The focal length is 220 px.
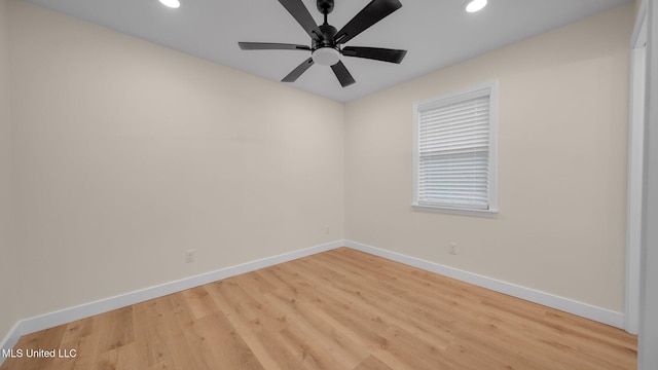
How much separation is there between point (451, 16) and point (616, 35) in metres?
1.30

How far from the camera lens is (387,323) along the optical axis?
1.88 m

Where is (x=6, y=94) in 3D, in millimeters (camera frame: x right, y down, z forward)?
(-2407, -680, 1678)

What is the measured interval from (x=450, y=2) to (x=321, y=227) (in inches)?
124

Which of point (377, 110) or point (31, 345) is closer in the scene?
point (31, 345)

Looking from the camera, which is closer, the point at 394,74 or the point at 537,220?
the point at 537,220

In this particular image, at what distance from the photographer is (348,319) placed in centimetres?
194

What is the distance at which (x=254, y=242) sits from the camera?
3.02 m

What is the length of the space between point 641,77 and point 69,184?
465 cm

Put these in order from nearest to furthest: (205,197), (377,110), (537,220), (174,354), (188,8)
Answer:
(174,354) < (188,8) < (537,220) < (205,197) < (377,110)

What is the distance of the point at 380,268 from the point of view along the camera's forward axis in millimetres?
3027

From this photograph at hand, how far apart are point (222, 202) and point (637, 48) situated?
4.00m

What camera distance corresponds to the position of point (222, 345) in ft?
5.36

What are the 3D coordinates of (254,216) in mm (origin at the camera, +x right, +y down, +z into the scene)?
(-1004, 422, 3025)

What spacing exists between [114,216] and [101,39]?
161 centimetres

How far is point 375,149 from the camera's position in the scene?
3.59 m

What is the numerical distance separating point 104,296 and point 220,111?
216cm

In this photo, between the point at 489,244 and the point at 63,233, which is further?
the point at 489,244

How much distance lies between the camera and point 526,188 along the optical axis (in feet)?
7.30

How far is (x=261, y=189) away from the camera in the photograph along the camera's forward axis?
122 inches

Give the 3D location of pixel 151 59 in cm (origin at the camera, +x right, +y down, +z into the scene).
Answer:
(-181, -128, 229)

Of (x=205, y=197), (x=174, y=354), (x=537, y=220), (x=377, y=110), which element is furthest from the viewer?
(x=377, y=110)

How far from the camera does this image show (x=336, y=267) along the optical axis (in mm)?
3074
